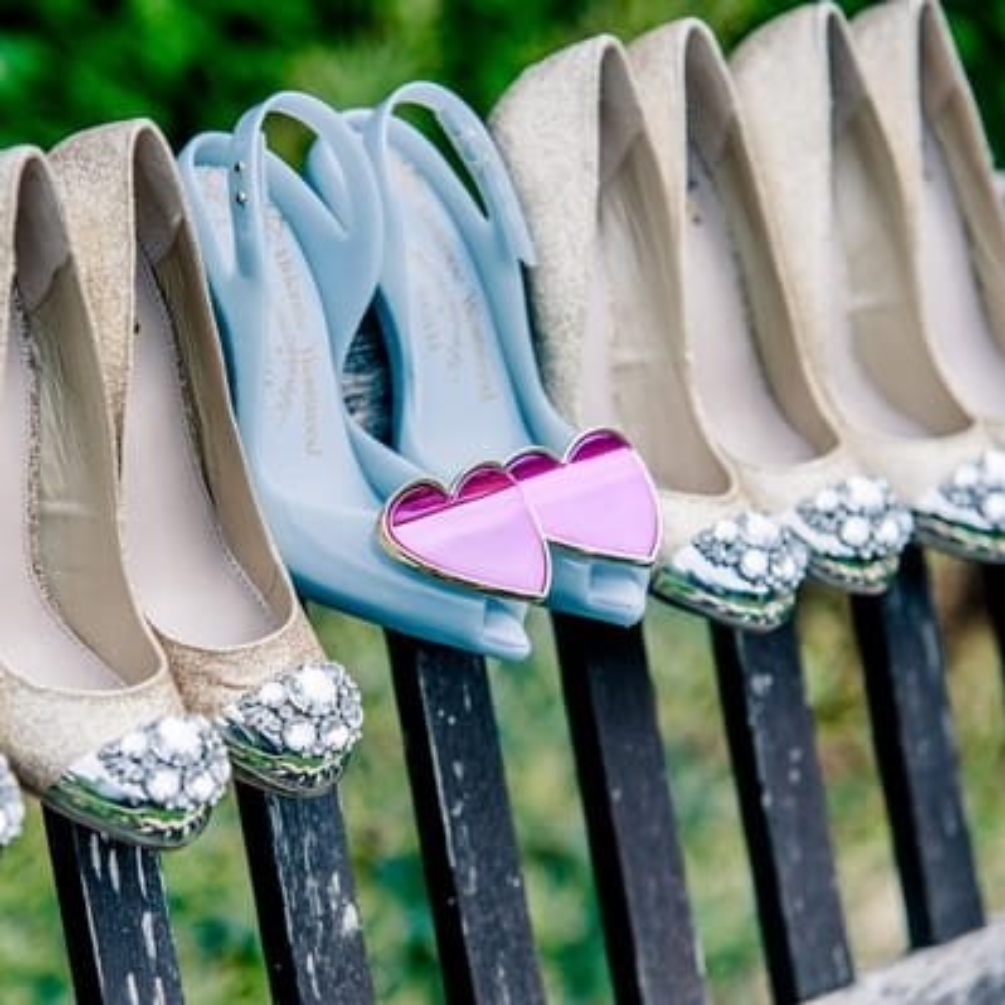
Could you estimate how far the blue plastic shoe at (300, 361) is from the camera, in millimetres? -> 994 mm
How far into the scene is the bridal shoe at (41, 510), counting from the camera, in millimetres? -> 949 mm
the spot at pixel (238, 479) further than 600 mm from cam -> yes
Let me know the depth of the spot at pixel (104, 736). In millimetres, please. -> 881 mm
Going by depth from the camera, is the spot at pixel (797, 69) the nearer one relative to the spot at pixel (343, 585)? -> no
